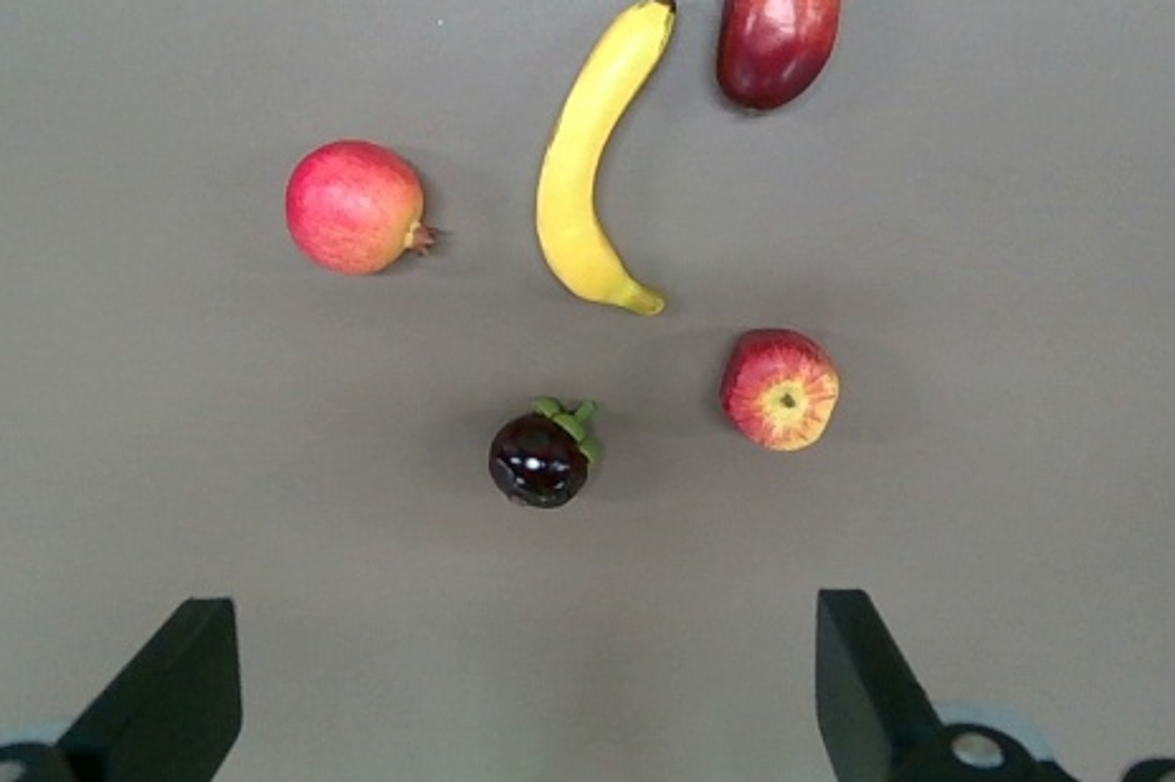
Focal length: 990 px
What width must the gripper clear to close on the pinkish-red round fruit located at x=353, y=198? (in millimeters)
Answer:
76 mm
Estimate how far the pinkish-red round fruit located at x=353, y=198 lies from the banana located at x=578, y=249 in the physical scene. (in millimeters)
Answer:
132 mm
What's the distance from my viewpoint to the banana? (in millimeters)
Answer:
578 mm
